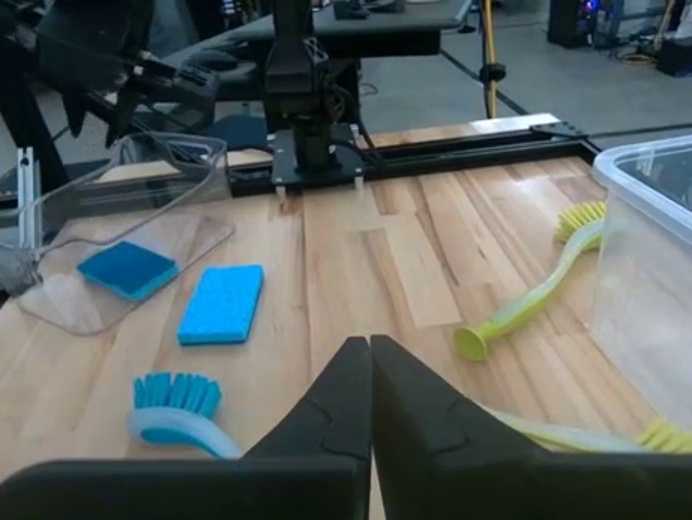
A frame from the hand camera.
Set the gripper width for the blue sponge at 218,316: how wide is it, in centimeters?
6.6 cm
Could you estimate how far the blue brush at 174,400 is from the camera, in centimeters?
34.9 cm
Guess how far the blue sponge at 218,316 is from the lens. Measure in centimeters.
44.6 cm
